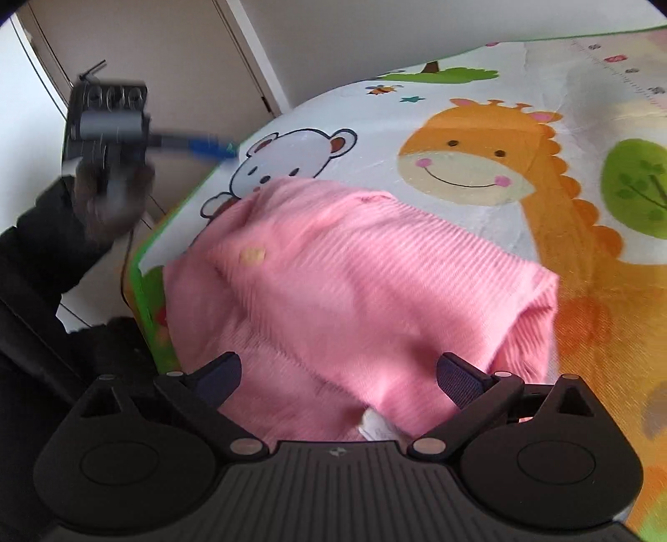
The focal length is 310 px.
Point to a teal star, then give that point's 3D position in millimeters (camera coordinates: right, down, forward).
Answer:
[411,99], at (123, -314, 450)

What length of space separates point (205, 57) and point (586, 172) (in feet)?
5.002

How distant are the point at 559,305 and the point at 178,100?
151.2 cm

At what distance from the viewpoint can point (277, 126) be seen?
0.549 metres

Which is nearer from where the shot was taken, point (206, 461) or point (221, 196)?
point (206, 461)

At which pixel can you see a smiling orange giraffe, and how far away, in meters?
[467,167], 0.302 meters

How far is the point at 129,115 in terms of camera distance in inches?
9.38

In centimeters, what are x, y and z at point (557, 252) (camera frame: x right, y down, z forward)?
(17.7, -2.6, 20.5)

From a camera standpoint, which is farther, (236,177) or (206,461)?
(236,177)

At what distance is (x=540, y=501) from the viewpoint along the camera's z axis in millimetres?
36

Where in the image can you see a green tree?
[638, 192]

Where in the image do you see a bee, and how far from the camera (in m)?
[382,89], 0.522 m

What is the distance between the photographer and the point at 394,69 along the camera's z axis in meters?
0.898

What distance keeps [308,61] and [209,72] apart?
0.469 m

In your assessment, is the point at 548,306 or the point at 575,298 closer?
the point at 548,306

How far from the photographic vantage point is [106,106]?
210 mm

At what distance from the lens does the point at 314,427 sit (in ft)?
0.569

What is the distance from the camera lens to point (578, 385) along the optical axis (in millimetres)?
73

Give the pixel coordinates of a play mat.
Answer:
[481,231]

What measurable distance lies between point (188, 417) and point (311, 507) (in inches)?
1.60

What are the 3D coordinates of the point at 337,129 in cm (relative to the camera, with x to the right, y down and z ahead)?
(-0.2, -24.5, 44.7)

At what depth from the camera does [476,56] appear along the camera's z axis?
571 millimetres
